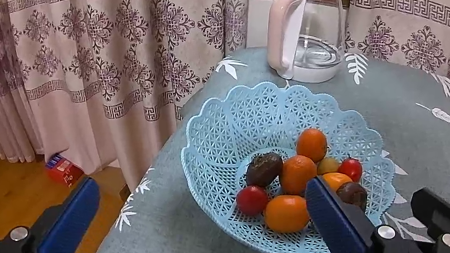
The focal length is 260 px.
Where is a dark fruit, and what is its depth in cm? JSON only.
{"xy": [264, 168], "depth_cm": 23.3}
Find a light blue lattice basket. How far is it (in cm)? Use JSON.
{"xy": [262, 118], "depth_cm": 31.1}
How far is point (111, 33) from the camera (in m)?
0.708
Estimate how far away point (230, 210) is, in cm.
22.2
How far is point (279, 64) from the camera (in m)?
0.412
